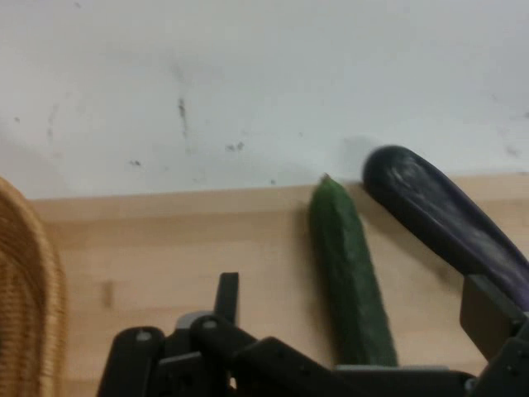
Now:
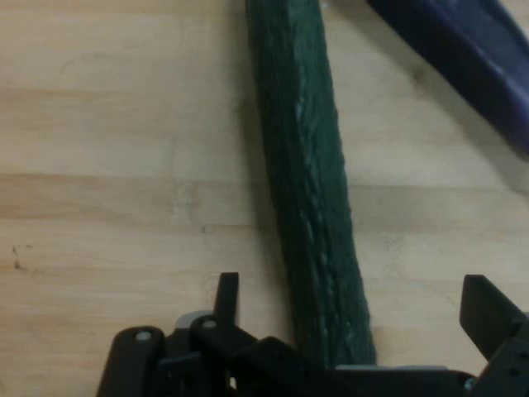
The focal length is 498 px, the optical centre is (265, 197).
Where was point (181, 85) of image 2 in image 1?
[269, 294]
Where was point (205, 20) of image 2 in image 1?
[281, 242]
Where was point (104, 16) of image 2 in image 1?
[209, 245]
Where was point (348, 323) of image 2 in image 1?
out of view
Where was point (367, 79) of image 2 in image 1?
[405, 279]
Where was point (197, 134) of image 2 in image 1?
[284, 331]
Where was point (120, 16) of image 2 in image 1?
[220, 244]
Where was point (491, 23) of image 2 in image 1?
[492, 250]
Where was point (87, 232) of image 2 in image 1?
out of view
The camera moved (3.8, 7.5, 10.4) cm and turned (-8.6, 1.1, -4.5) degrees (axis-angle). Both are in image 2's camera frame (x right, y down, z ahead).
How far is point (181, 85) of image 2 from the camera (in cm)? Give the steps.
In image 1: (269, 294)
Lens distortion: small
Without the rotation = (269, 294) rotated by (8.6, -1.1, 4.5) degrees = (255, 218)
Shift in y = 218 - 85 = 133 px
Pixels from centre = 218 - 197 = 21 px
Depth = (focal length × move down - pixels from centre × move ahead) / shift = (498 × 7.5 - 21 × 10.4) / 133 = (3735 - 218.4) / 133 = 3516.6 / 133 = 26.4 cm
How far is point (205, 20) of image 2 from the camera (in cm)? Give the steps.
In image 1: (281, 242)
Lens distortion: small
Without the rotation = (281, 242) rotated by (8.6, -1.1, 4.5) degrees = (271, 168)
Shift in y = 168 - 20 = 148 px
Pixels from centre = 168 - 197 = -29 px
Depth = (focal length × move down - pixels from centre × move ahead) / shift = (498 × 7.5 - (-29) × 10.4) / 148 = (3735 - (-301.6)) / 148 = 4036.6 / 148 = 27.3 cm
